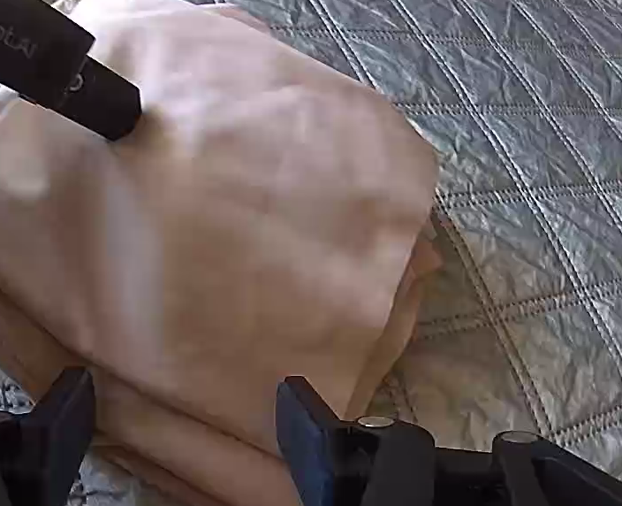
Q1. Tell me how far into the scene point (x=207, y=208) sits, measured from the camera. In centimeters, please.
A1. 18.0 centimeters from the camera.

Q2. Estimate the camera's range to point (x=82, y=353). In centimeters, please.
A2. The camera is 15.9 centimeters from point (x=82, y=353).

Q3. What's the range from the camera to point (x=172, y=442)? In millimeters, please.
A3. The depth is 158 millimeters.

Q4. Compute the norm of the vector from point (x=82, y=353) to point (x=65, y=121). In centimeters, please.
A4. Estimated: 6.9 centimeters.

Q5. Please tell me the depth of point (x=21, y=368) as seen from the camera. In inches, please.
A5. Close to 6.2 inches.

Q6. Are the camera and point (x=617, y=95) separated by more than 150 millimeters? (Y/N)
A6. Y

